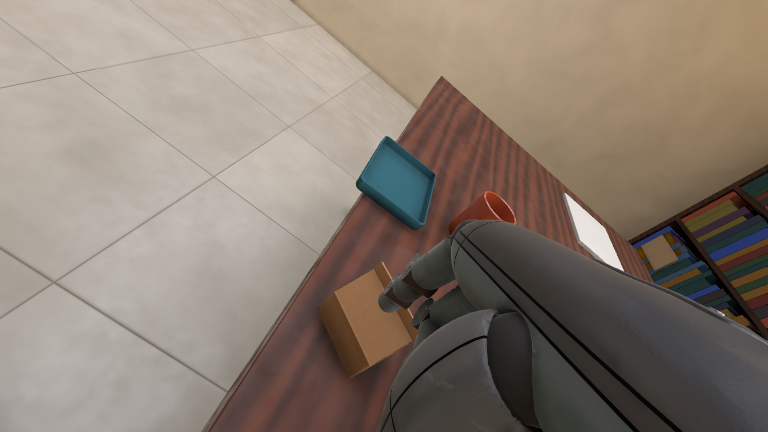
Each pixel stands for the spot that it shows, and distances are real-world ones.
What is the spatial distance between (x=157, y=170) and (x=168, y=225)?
9.32 inches

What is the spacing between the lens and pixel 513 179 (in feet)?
3.400

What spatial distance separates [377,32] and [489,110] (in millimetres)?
1148

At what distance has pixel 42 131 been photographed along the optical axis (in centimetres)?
105.6

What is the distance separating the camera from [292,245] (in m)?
1.355

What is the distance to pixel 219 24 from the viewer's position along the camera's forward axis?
201.3cm

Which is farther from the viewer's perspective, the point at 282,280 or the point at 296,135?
the point at 296,135

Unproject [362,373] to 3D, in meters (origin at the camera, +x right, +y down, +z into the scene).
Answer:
(-0.022, 0.164, 0.354)

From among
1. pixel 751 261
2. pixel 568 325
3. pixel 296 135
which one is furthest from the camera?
pixel 751 261

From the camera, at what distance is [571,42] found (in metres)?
2.511

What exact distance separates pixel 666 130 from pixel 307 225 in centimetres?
288.0

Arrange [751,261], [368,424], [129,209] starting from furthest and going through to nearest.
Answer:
[751,261] → [129,209] → [368,424]

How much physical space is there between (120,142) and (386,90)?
2.150 meters

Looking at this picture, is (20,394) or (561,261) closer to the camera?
(561,261)

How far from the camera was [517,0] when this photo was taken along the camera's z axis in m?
2.465

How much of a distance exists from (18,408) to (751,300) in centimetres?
299.0

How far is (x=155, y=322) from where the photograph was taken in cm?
92.9

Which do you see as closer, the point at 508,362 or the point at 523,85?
the point at 508,362

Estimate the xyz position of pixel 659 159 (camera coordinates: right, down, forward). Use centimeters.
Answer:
(224.4, -46.0, 277.1)

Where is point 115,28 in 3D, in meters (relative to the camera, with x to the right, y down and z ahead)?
(-1.184, -0.827, 1.501)

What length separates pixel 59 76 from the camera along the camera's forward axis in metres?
1.202

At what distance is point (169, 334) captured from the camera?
931mm

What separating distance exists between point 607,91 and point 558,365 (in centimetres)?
321.0
